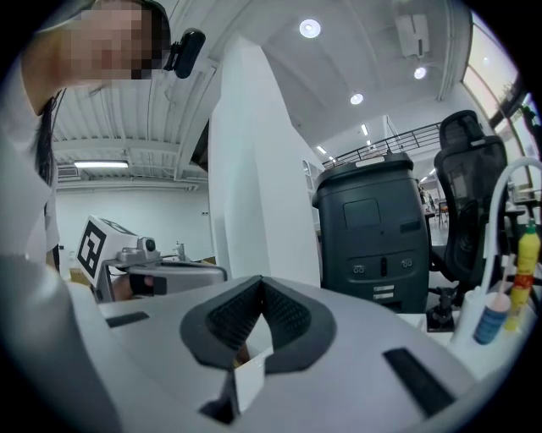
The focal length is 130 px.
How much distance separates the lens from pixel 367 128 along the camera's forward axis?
414.0 cm

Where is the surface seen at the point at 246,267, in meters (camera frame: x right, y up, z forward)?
(-0.058, -0.152, 0.352)

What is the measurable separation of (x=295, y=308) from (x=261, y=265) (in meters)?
0.244

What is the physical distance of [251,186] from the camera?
12.44 inches

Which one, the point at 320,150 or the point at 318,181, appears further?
the point at 320,150

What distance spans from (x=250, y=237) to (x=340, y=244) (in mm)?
452

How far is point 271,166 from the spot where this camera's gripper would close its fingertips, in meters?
0.302

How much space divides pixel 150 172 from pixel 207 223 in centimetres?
217.0

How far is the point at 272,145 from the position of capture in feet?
1.192

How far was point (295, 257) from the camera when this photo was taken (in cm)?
34.9

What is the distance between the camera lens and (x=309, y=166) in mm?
2298

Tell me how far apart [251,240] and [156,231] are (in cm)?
374.5

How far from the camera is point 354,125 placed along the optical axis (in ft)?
14.169

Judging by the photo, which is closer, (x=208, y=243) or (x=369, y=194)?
(x=369, y=194)

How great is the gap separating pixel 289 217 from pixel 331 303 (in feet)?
0.976

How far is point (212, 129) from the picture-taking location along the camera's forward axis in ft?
4.251

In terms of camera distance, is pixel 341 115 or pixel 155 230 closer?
pixel 155 230

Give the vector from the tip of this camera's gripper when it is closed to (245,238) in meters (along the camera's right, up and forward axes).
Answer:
(-0.051, -0.013, 0.242)

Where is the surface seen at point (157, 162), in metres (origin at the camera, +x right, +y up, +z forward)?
(-2.572, 1.238, 2.353)

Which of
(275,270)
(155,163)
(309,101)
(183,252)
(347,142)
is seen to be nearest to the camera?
(275,270)

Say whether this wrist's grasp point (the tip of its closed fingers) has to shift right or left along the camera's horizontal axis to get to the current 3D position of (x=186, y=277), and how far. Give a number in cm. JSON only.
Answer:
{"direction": "left", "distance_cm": 7.4}

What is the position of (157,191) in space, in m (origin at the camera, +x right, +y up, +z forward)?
(-3.037, 0.658, 2.904)

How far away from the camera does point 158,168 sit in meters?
2.588

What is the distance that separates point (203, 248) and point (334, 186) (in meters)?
3.692

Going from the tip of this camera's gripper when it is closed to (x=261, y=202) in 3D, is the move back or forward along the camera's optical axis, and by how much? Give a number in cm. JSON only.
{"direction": "forward", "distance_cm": 18.7}

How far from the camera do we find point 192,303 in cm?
6.1

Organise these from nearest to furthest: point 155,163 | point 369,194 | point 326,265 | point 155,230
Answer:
point 369,194, point 326,265, point 155,163, point 155,230
